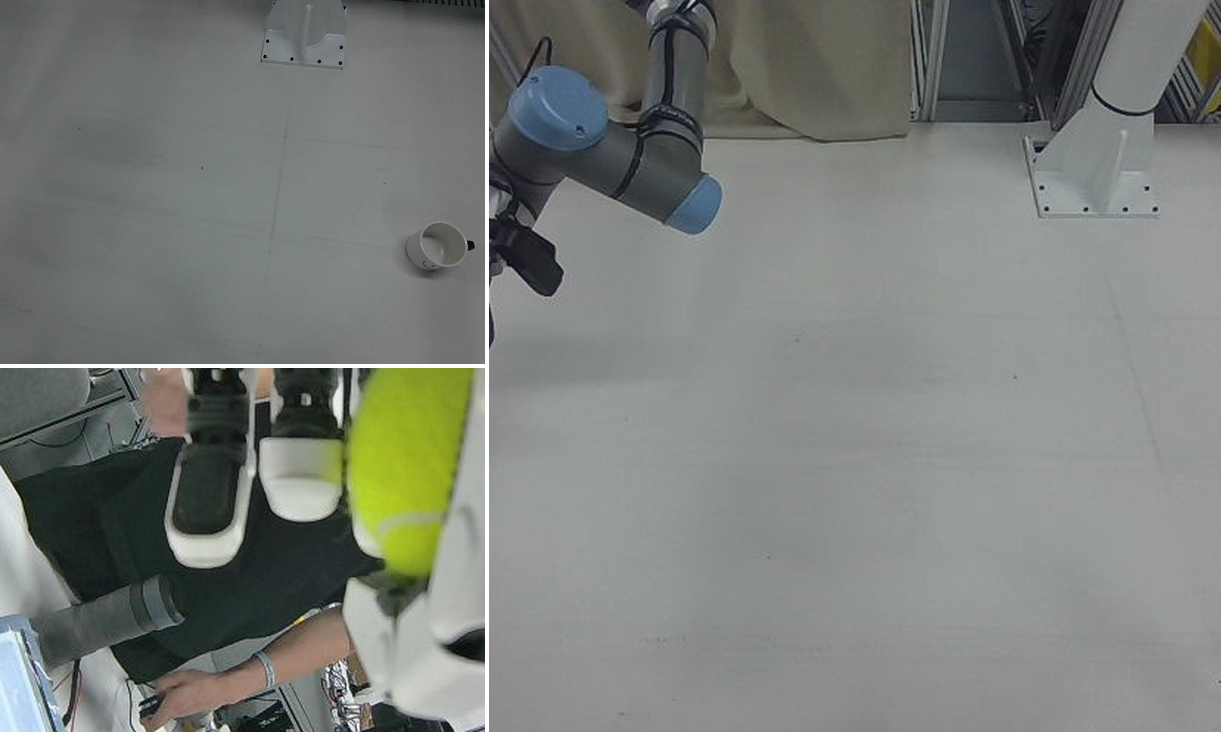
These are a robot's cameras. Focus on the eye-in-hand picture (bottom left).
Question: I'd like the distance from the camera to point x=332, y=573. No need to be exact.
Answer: 1.19 m

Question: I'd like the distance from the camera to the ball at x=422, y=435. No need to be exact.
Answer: 0.09 m

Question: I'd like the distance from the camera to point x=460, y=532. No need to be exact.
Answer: 0.08 m

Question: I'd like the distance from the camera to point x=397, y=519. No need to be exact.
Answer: 0.10 m

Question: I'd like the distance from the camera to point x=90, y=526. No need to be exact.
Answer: 1.18 m

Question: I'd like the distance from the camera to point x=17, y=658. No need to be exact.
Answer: 0.84 m

